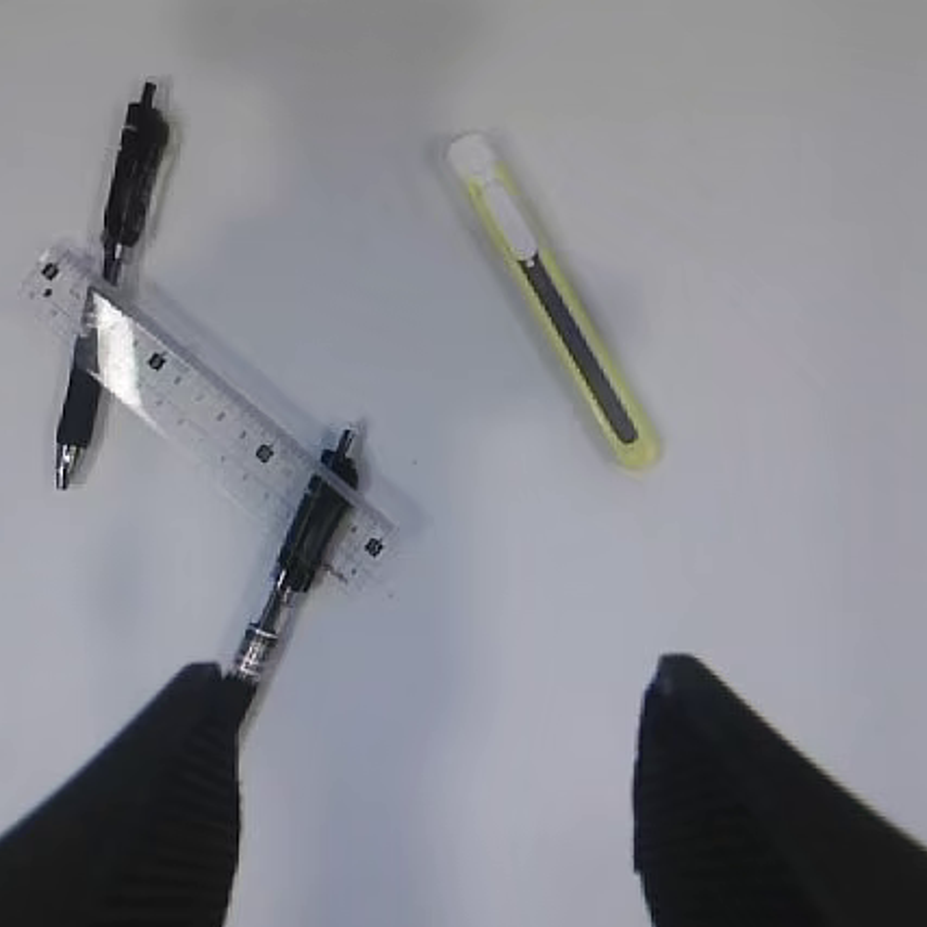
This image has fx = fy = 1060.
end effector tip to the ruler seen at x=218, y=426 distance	260 mm
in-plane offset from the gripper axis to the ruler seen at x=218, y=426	left: 68 mm; down: 66 mm
